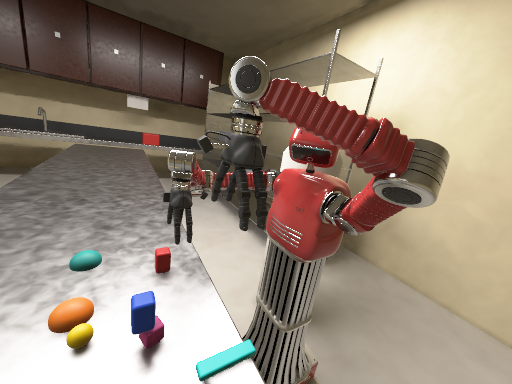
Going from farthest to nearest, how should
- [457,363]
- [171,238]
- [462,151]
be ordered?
[462,151] → [457,363] → [171,238]

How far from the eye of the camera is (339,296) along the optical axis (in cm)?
211.1

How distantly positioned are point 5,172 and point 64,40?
9.094ft

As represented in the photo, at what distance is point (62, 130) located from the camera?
12.631 ft

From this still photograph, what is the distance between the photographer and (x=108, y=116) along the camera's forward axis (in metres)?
4.974

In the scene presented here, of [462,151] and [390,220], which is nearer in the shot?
[462,151]

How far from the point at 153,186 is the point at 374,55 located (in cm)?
322.0

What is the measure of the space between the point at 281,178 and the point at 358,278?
2.156 meters

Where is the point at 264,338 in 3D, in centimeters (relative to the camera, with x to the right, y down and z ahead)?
(4.3, 73.5, 103.6)

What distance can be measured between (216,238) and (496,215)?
2927 millimetres

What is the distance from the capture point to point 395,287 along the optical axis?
7.889 feet

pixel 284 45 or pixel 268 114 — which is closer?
pixel 268 114

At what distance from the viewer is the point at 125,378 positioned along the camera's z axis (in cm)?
48.2

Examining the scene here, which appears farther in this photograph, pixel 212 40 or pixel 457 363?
pixel 212 40

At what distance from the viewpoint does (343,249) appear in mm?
3117

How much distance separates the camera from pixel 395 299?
2201 mm

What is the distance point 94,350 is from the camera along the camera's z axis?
0.528 metres

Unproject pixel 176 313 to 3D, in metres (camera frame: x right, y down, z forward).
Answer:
(-0.257, 0.393, 0.667)

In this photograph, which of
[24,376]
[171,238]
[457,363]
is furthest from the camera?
[457,363]

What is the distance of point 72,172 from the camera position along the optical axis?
1.910 m

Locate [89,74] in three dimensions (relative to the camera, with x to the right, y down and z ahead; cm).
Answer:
(-310.0, -218.8, 384.4)

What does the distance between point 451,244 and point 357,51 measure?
2760mm

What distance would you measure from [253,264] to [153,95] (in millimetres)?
4171
